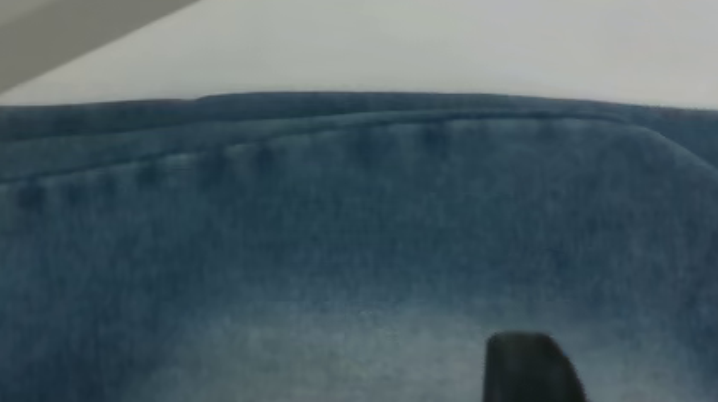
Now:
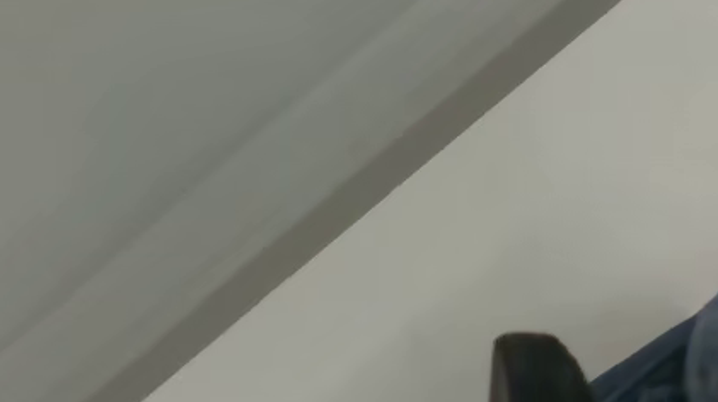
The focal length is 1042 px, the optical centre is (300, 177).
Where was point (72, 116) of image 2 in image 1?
out of view
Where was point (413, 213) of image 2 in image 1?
out of view
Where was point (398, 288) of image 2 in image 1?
out of view
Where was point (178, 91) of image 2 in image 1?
out of view
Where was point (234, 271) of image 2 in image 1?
out of view
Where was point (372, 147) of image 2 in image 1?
out of view
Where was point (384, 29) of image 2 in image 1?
out of view
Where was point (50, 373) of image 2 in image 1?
out of view
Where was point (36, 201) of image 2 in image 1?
out of view
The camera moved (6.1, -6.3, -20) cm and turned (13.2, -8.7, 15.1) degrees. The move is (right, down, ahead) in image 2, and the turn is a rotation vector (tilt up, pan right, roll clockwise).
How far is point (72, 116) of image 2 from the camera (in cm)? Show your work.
In image 1: out of view, so can't triangulate
Estimated depth ≈ 44.5 cm
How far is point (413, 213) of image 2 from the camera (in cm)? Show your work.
In image 1: out of view, so can't triangulate
Estimated depth ≈ 59.1 cm
